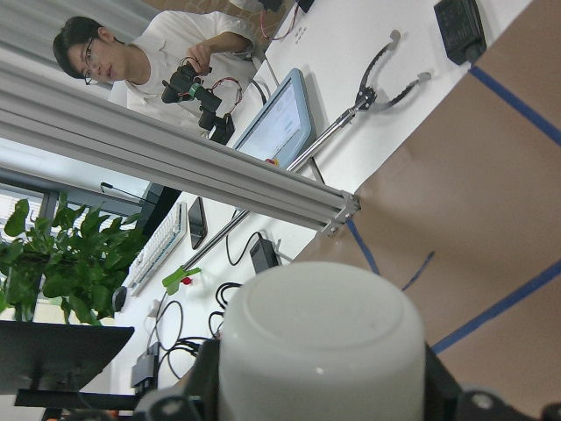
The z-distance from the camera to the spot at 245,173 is 18 in.
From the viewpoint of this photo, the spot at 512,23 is 17 in away.
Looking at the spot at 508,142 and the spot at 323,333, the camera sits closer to the spot at 323,333.
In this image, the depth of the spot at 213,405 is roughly 5 in.
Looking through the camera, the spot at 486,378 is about 15 in away.
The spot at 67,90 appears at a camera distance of 15 in.
